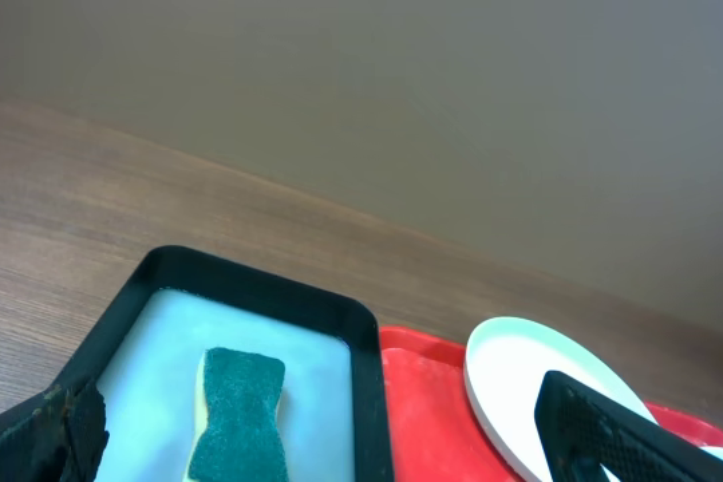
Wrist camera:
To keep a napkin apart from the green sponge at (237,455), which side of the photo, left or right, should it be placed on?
Right

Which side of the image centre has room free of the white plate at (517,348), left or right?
Left

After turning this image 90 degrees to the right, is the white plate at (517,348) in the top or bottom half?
Bottom

